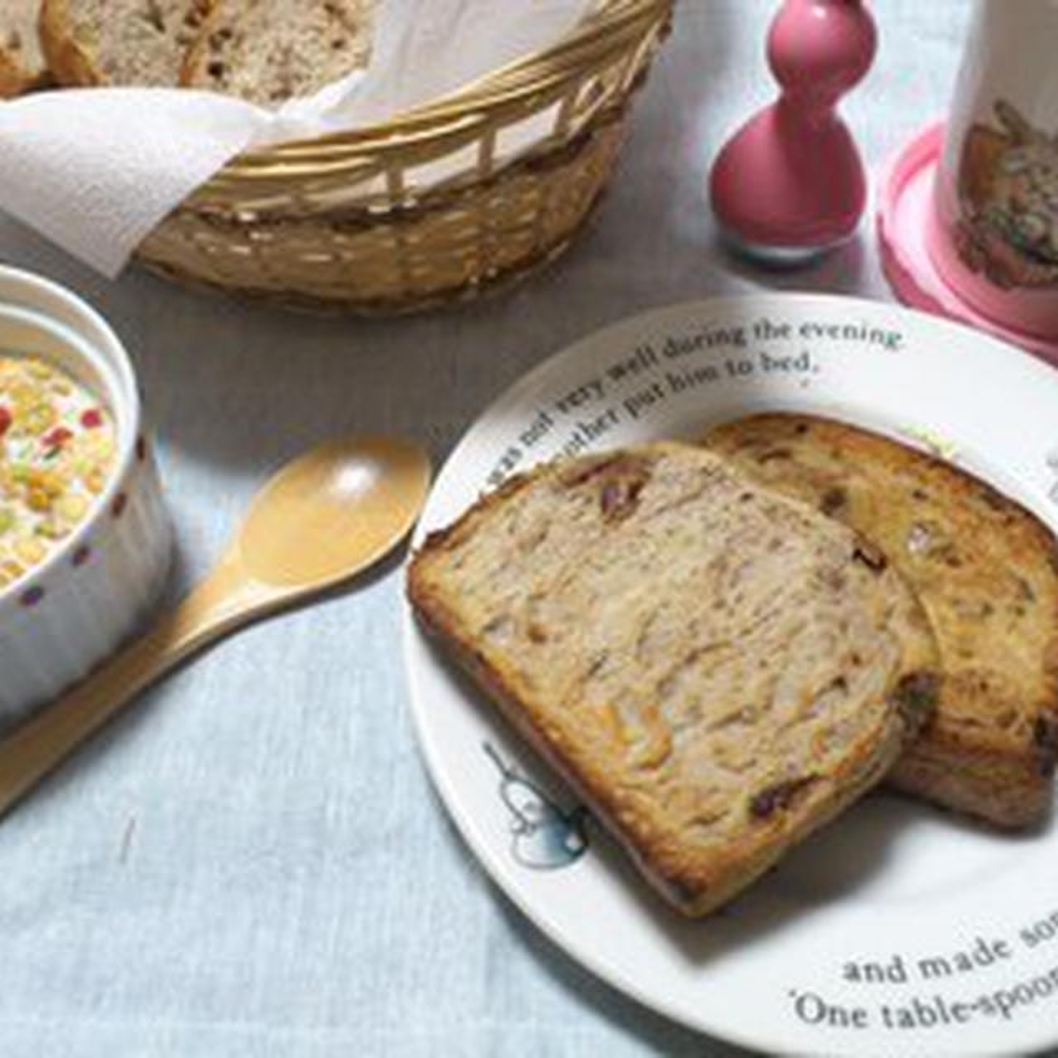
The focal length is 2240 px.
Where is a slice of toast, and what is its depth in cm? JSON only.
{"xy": [681, 652], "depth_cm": 47.6}
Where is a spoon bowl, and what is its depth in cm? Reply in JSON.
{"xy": [333, 513], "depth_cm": 52.9}
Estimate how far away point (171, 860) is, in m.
0.48
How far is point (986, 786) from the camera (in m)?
0.46
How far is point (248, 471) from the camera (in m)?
0.55
